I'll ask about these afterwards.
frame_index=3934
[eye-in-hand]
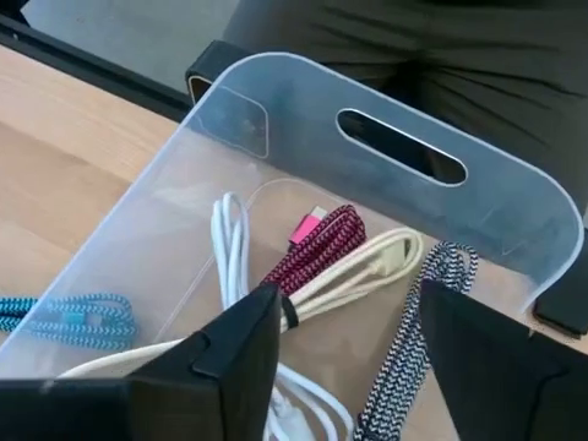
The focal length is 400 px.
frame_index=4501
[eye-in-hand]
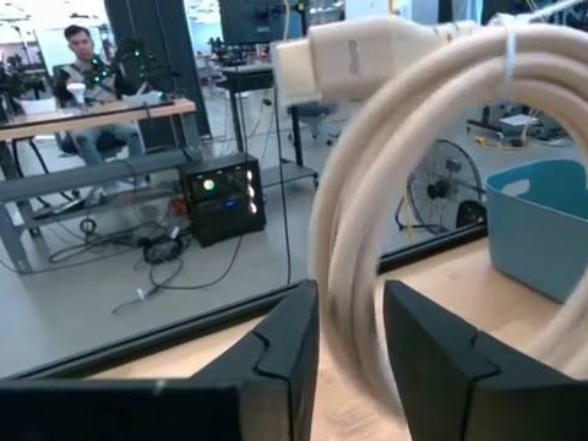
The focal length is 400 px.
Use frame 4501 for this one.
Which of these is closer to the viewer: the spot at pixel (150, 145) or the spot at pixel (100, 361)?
the spot at pixel (100, 361)

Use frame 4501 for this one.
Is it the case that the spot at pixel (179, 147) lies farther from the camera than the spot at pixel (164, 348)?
yep

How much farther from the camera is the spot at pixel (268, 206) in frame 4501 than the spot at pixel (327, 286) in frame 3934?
120.3 inches

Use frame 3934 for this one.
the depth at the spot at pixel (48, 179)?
~8.6 inches

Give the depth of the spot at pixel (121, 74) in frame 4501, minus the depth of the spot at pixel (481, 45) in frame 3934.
83.0 inches

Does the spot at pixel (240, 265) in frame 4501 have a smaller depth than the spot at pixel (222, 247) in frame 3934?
nope

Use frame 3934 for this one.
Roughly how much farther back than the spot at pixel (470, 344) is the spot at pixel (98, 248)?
~5.0 inches

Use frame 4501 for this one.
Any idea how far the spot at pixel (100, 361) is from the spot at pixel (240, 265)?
~78.4 inches

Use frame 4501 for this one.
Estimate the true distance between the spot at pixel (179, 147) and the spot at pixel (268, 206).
~33.3 inches

